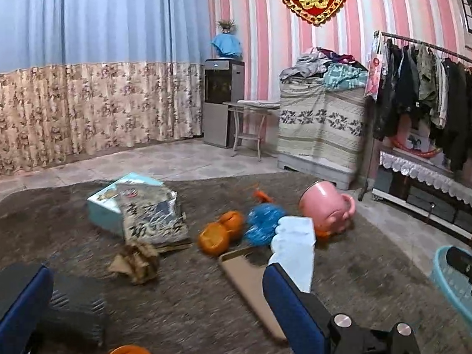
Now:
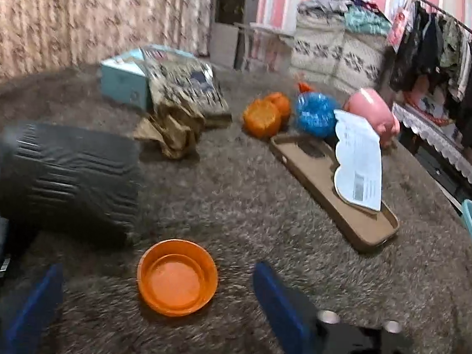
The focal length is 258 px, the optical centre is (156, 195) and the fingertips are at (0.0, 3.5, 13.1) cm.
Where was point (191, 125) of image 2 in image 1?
[149, 261]
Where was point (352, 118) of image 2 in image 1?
[296, 223]
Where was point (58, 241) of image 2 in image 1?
[59, 343]
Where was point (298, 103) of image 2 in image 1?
[249, 217]
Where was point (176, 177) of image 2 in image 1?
[139, 298]
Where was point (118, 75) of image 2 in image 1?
[100, 209]
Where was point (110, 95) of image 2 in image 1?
[96, 222]
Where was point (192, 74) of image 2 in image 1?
[157, 207]
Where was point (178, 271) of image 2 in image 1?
out of view
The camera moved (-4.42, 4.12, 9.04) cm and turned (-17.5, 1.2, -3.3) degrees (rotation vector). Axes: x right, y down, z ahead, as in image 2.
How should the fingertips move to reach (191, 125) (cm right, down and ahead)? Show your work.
Same point in image 1: (149, 261)
Lens distortion: too large to triangulate
Depth by eye ≈ 20.1 cm
Right of the camera ≈ 2.8 cm
Down from the camera ≈ -5.6 cm
Offset = (right, down, depth) − fingertips = (2.8, -5.6, 20.1) − (0.0, 3.5, 13.1) = (2.8, -9.1, 7.0) cm
Between the fingers? no
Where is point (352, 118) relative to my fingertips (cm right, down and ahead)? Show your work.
Same point in image 1: (296, 223)
Lens distortion: too large to triangulate
Depth by eye ≈ 21.8 cm
Right of the camera ≈ 22.1 cm
Down from the camera ≈ -8.6 cm
Offset = (right, down, depth) − fingertips = (22.1, -8.6, 21.8) − (0.0, 3.5, 13.1) = (22.1, -12.1, 8.7) cm
Between the fingers? no
